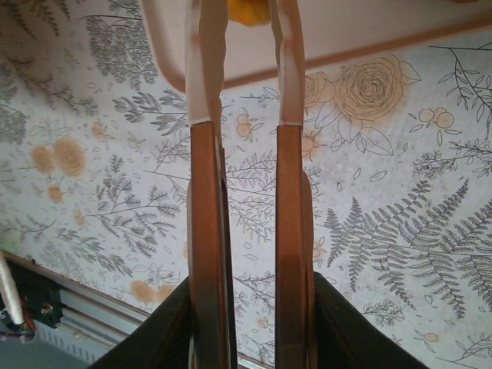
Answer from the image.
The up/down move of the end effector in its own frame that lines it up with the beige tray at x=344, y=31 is 7.5 cm up.
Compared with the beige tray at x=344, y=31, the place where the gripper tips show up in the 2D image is lower.
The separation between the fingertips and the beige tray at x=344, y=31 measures 15.9 cm.
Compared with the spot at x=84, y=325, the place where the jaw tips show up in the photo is higher.
